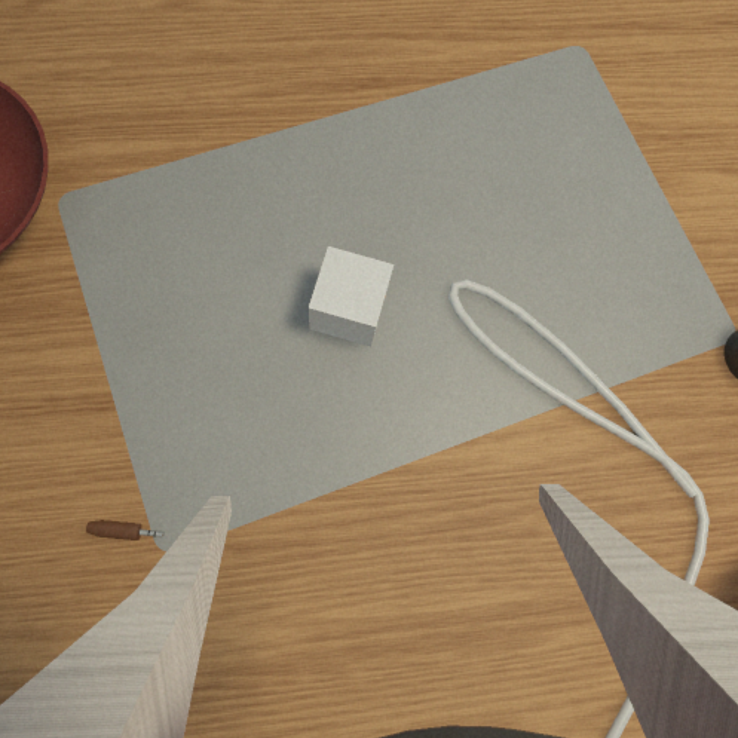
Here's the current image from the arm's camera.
the spot at (453, 72) distance to camera: 48.3 cm
the block at (349, 296) distance to camera: 39.0 cm
the plug at (119, 530) distance to camera: 37.8 cm
